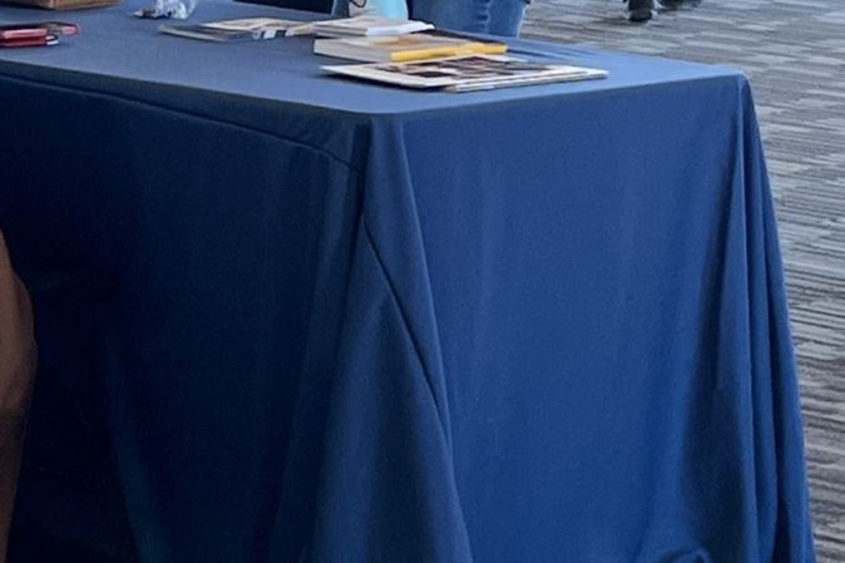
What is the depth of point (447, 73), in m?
3.344
